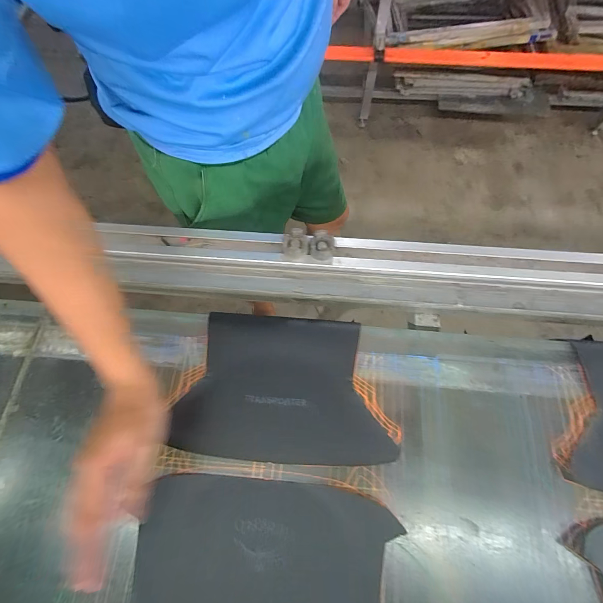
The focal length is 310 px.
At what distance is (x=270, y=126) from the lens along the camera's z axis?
0.380m

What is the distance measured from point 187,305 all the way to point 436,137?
4.691 ft

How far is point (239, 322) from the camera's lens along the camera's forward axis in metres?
0.445

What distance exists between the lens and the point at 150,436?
318mm

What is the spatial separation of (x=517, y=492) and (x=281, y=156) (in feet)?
1.792

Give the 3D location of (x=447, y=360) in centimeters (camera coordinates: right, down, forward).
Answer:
(20.3, 8.3, 42.5)

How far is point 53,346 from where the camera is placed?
1.436 ft

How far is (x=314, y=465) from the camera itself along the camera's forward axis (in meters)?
0.377

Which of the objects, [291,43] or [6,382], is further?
[6,382]

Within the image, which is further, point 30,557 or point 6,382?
point 6,382

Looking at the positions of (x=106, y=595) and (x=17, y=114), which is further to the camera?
(x=106, y=595)

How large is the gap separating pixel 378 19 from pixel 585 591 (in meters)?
1.531

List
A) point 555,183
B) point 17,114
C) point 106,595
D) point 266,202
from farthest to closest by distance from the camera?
point 555,183
point 266,202
point 106,595
point 17,114

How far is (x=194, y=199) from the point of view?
445 mm

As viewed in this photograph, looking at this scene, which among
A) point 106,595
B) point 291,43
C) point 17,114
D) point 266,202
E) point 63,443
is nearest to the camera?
point 17,114

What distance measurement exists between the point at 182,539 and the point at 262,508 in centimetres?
9.4

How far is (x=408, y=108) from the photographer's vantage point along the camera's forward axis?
1.570 m

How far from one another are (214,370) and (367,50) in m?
1.334

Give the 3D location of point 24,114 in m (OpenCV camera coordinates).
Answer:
(-0.201, -0.135, 0.221)

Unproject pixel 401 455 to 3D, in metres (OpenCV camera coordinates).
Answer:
(0.124, 0.191, 0.378)

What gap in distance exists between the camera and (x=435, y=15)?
1.398 m

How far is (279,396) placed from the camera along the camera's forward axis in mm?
408

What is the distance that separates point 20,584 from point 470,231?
1648 mm
